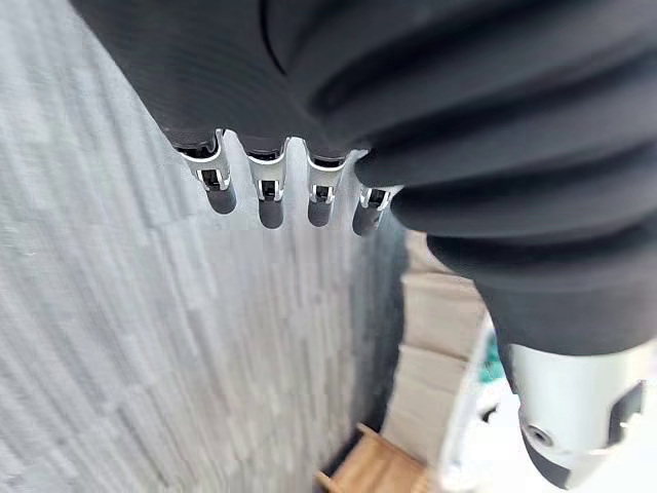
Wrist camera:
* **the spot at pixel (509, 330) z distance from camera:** 10.9 centimetres
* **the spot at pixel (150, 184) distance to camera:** 62.9 centimetres
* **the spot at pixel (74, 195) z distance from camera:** 54.6 centimetres
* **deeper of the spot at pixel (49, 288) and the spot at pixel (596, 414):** the spot at pixel (49, 288)
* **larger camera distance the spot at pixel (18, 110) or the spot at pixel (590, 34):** the spot at pixel (18, 110)
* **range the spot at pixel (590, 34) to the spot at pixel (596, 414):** 13.2 centimetres
